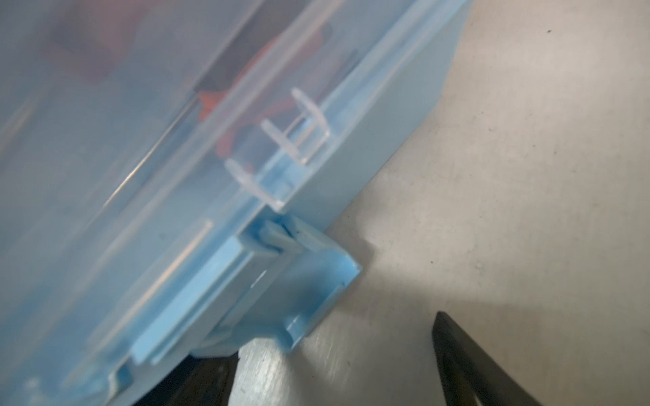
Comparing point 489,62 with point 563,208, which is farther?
point 489,62

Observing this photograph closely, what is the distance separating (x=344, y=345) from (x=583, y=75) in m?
0.171

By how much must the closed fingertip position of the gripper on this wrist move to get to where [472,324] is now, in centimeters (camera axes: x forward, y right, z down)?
(0.1, 6.1, -0.2)

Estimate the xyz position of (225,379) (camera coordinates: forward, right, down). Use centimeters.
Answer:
(8.5, -3.8, 6.2)

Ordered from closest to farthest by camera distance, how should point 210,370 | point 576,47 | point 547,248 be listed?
1. point 210,370
2. point 547,248
3. point 576,47

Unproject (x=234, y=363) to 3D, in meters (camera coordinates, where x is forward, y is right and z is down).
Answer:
(0.093, -0.038, 0.062)

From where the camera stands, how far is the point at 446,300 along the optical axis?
10.1 centimetres

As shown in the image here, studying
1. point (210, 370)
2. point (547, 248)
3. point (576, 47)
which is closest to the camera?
point (210, 370)

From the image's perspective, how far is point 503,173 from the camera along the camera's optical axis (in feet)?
0.361

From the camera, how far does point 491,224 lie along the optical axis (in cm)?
10.5

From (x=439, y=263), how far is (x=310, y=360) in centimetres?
7.3

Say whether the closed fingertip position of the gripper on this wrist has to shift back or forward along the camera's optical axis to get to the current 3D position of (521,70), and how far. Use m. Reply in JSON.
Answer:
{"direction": "forward", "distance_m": 0.026}

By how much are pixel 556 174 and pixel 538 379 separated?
8.1cm

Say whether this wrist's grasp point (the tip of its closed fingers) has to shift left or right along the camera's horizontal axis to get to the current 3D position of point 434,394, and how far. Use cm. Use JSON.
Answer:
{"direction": "right", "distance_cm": 4.3}

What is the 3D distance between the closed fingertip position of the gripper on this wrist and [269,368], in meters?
0.040

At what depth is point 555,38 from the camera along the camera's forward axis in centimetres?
12.2

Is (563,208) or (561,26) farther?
(561,26)

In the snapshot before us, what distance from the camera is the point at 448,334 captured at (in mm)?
84

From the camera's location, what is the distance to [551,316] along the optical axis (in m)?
0.092

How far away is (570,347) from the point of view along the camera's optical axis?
0.088 metres

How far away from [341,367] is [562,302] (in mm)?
95

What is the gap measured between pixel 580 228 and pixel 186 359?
15.8 centimetres

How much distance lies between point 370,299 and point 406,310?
16 mm

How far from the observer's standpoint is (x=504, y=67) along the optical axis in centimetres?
12.4

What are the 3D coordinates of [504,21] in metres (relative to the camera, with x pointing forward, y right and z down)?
(0.131, 0.103, -0.096)

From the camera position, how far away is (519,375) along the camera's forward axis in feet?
0.291
